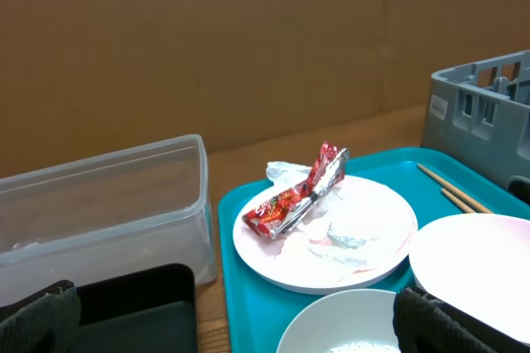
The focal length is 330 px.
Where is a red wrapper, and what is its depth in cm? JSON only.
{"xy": [263, 218], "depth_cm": 35.1}
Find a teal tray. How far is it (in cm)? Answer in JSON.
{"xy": [263, 306], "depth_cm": 29.7}
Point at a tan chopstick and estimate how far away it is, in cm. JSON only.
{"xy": [453, 190], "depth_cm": 37.6}
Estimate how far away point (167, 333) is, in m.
0.291
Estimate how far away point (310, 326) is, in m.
0.229
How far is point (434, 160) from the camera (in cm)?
43.0
